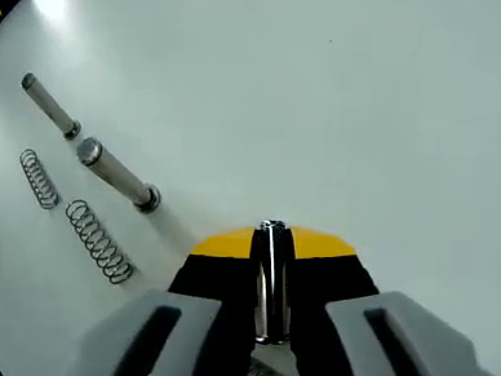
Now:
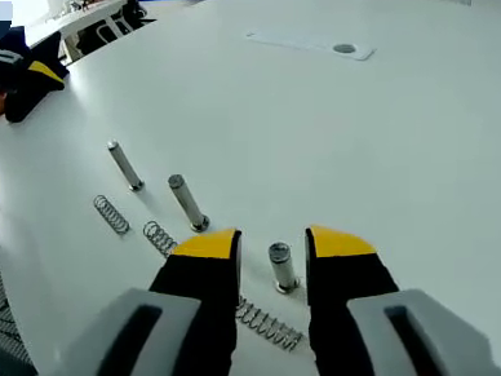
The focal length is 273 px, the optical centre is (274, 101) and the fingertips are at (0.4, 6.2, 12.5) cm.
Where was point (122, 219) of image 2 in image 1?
[50, 185]
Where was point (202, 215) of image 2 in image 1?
[145, 186]
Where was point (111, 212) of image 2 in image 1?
[39, 174]
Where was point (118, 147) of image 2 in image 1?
[35, 84]
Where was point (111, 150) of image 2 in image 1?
[27, 88]
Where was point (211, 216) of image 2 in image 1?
[161, 186]
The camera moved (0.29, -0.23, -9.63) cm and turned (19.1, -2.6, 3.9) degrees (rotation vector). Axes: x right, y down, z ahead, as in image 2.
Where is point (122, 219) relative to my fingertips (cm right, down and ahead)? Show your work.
Same point in image 1: (50, 185)
Lens distortion: noticeable, but triangulation still works here
Corrected for the turn = (50, 185) rotated by (-19.1, 2.6, -3.9) degrees = (41, 313)
Shift in y = 313 − 219 = 94 px
Pixels from centre = 313 − 101 = 212 px
Depth = (focal length × move down − pixels from centre × move ahead) / shift = (273 × (-0.23) − 212 × (-9.63)) / 94 = (-62.79 − (-2041.56)) / 94 = 1978.77 / 94 = 21.1 cm
Right of the camera ≈ -14.4 cm
Down from the camera ≈ 11.1 cm
Offset = (right, down, depth) − fingertips = (-14.4, 11.1, 21.1) − (0.4, 6.2, 12.5) = (-14.8, 4.9, 8.6) cm
Would the fingertips close on that exact spot? no
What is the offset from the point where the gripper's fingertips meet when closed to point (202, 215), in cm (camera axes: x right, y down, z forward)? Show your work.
Same point in image 1: (145, 186)
Lens distortion: noticeable, but triangulation still works here
Corrected for the turn = (145, 186) rotated by (-19.1, 2.6, -3.9) degrees = (148, 309)
Shift in y = 309 − 215 = 94 px
Pixels from centre = 309 − 101 = 208 px
Depth = (focal length × move down − pixels from centre × move ahead) / shift = (273 × (-0.23) − 208 × (-9.63)) / 94 = (-62.79 − (-2003.04)) / 94 = 1940.25 / 94 = 20.6 cm
Right of the camera ≈ -6.0 cm
Down from the camera ≈ 9.4 cm
Offset = (right, down, depth) − fingertips = (-6.0, 9.4, 20.6) − (0.4, 6.2, 12.5) = (-6.4, 3.2, 8.1) cm
Would the fingertips close on that exact spot? no
